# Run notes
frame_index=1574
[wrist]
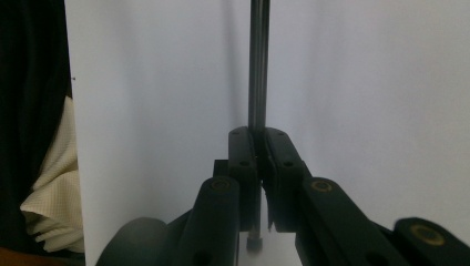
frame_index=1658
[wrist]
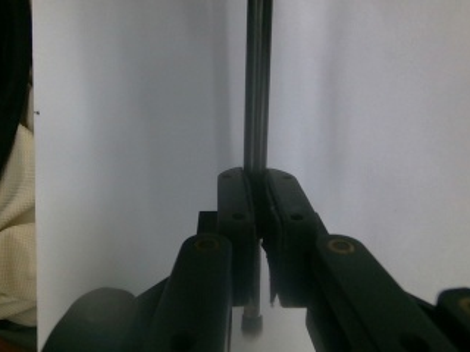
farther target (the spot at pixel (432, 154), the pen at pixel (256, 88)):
The spot at pixel (432, 154)
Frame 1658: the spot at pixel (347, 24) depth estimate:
15.0 centimetres
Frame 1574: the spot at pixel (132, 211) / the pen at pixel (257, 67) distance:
13.2 centimetres
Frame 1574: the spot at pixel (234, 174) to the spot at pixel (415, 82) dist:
14.1 centimetres
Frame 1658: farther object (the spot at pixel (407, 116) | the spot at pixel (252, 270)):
The spot at pixel (407, 116)
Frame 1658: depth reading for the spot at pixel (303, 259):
7.6 centimetres
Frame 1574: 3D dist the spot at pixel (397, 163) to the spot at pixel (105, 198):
19.4 centimetres
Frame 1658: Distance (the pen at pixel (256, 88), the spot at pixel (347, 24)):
8.3 centimetres
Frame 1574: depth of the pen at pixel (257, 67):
9.7 centimetres
